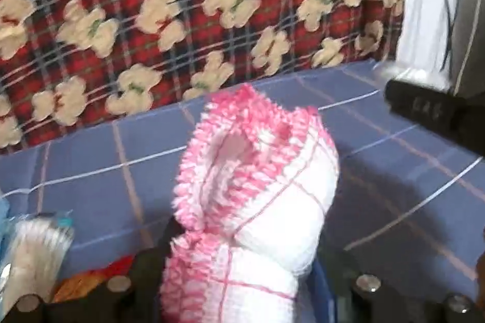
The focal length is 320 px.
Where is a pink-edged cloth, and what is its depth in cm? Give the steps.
Location: (259, 167)
Endpoints: (180, 223), (312, 260)
Apparent span = √((312 − 180)² + (260 − 223)²) = 137 px
Actual span ≈ 4.3 cm
Distance from the camera = focal length × actual span / apparent span = 320 × 4.3 / 137 = 10.0 cm
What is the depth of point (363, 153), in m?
0.300
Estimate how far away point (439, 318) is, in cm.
6.3
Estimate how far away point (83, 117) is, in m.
0.367
